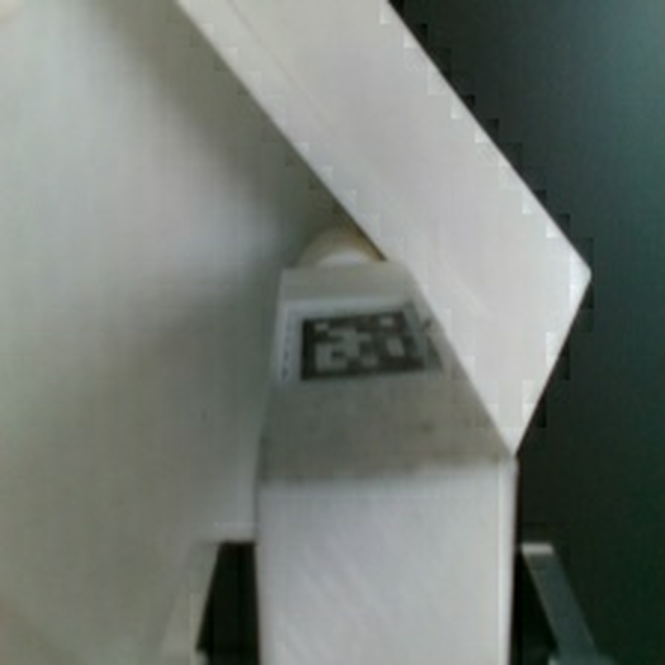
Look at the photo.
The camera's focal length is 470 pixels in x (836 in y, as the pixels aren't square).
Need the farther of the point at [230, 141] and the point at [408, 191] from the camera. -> The point at [230, 141].
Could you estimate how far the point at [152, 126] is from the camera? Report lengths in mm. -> Around 132 millimeters.
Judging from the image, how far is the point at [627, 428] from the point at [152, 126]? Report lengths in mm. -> Around 158 millimeters.
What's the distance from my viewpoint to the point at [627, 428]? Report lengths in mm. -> Around 156 millimeters.
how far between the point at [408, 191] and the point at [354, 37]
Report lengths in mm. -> Around 24 millimeters.
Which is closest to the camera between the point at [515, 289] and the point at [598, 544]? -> The point at [515, 289].
